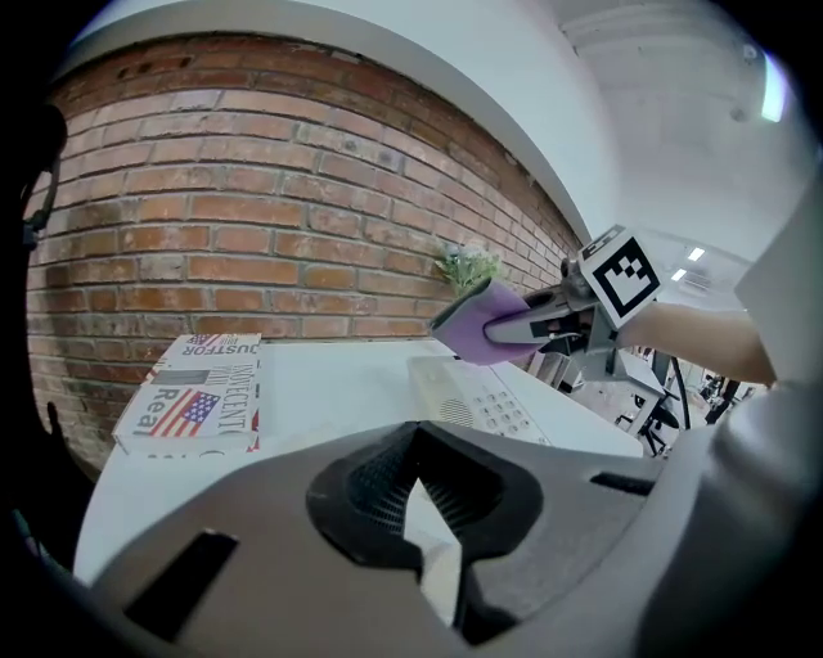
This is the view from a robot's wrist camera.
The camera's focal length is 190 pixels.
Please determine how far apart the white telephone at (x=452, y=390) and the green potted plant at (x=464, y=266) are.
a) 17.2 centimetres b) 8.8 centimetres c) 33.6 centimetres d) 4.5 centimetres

c

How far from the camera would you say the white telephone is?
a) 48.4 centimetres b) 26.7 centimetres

b

